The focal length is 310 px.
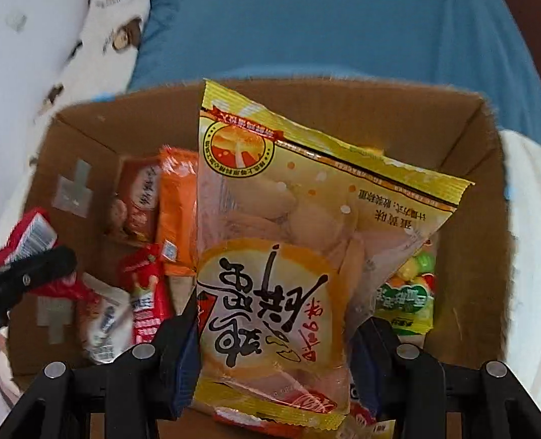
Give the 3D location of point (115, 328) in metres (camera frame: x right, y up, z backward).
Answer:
(-0.134, -0.096, -0.235)

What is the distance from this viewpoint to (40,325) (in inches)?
8.60

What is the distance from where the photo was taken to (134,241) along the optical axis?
266mm

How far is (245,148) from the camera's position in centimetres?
8.4

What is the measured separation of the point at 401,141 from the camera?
0.186 m

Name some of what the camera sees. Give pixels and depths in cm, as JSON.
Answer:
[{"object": "large yellow snack bag", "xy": [302, 262], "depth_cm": 8.7}]

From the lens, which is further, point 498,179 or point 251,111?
point 498,179

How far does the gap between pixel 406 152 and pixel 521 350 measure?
0.616 feet

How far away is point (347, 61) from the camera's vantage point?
2.053 feet

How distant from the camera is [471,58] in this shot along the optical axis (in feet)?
1.642

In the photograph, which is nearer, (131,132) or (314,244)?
(314,244)

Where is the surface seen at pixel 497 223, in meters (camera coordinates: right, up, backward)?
(0.108, -0.003, -0.120)

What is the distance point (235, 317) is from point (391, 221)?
5.4cm

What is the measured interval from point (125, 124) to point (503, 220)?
264 mm

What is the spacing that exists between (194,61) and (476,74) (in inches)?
28.63

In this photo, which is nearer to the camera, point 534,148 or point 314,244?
point 314,244

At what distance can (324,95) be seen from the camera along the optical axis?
0.520 ft

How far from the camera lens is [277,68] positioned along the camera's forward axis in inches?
27.18
